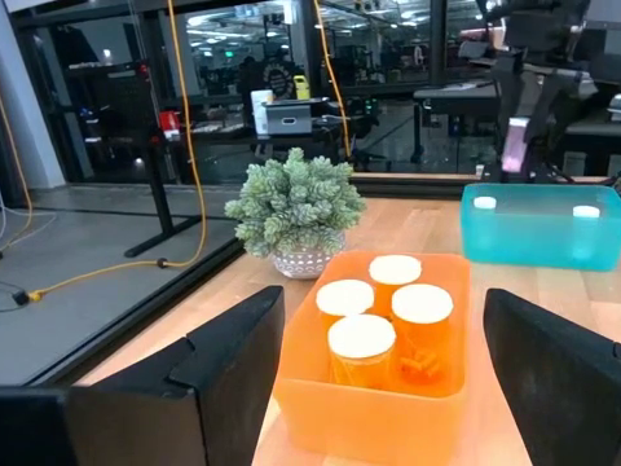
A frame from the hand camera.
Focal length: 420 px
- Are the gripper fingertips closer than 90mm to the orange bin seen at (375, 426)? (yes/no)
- no
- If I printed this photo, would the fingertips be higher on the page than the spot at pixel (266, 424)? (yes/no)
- yes
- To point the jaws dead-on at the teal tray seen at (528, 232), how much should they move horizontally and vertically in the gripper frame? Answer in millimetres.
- 197mm right; 105mm down
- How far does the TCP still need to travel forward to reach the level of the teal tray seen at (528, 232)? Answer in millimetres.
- about 362mm
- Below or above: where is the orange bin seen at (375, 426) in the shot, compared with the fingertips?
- below
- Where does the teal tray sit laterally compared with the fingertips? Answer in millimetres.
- 197mm right
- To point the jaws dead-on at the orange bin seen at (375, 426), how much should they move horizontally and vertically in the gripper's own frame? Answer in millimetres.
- 6mm right; 138mm down
